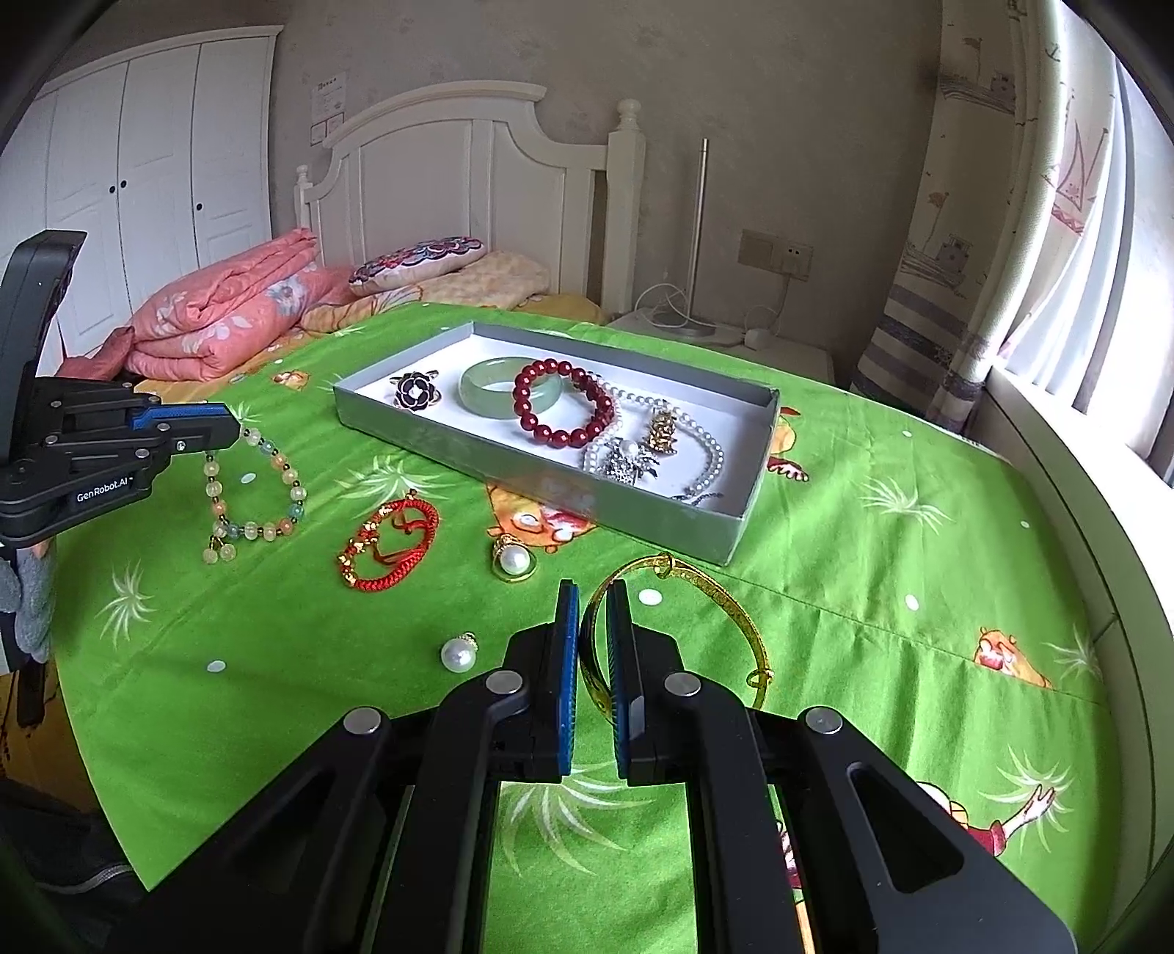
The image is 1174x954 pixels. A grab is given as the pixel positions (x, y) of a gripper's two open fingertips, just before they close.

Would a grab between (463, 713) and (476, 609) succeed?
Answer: Yes

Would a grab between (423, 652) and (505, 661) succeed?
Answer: Yes

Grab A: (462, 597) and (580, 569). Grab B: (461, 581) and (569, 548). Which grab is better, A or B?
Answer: B

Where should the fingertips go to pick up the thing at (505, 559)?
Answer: [[456, 574], [569, 548]]

